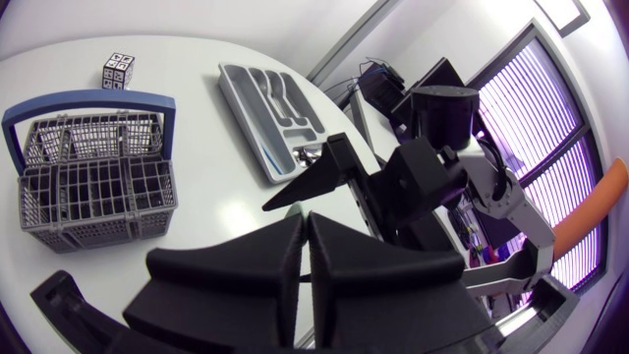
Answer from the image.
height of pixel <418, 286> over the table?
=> Its height is 34.0 centimetres.
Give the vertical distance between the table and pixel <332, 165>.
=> It's 25.6 centimetres up.
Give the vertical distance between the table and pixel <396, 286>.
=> Its height is 33.8 centimetres.
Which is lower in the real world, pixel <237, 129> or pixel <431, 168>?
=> It's pixel <237, 129>.
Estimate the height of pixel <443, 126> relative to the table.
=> It's 35.0 centimetres up.
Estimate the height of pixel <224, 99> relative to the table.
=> It's 0.0 centimetres up.
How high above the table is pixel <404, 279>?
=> Its height is 34.0 centimetres.
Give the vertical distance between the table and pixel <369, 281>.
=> It's 33.5 centimetres up.
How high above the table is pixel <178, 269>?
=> It's 31.4 centimetres up.
